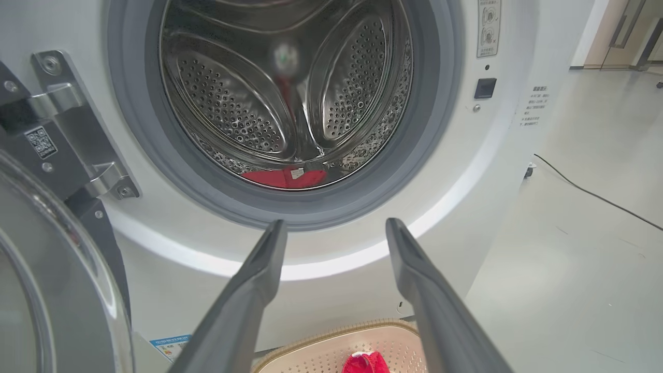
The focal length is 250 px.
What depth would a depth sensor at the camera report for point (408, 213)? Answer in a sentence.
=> The camera is 12.8 inches from point (408, 213).
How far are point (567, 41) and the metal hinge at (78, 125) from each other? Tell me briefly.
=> Close to 16.6 inches.
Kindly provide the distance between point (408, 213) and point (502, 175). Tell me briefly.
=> Somewhere around 4.6 inches.
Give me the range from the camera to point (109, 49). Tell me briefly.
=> Close to 6.4 inches.
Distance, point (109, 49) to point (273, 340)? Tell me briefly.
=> roughly 16.8 inches
